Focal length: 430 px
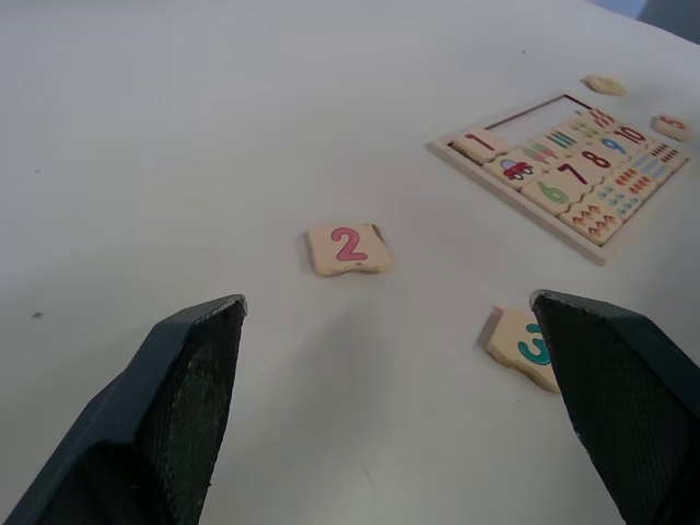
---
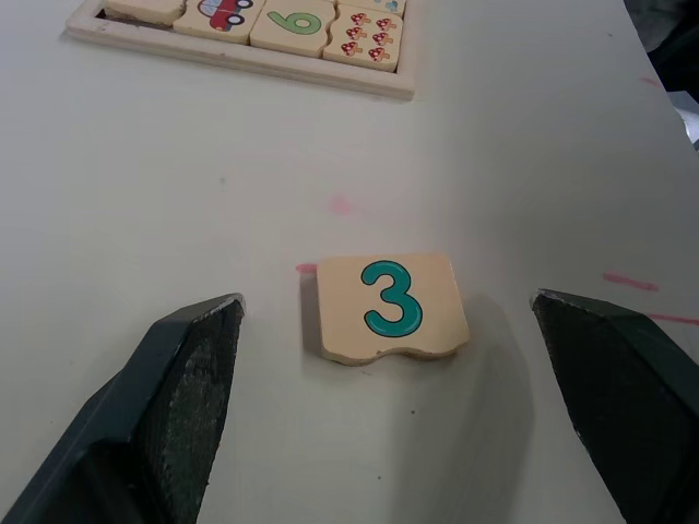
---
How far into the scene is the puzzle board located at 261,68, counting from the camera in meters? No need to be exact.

0.15

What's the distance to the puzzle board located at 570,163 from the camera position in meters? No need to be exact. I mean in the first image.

0.29

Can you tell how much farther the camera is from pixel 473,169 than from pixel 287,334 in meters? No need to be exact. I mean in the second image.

0.04

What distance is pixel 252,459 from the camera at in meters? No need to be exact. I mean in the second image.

0.09

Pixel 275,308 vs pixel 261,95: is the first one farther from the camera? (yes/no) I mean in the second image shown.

no

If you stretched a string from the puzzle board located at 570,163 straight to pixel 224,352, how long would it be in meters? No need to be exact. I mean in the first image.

0.29

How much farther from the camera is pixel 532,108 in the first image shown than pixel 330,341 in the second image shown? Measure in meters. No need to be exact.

0.25

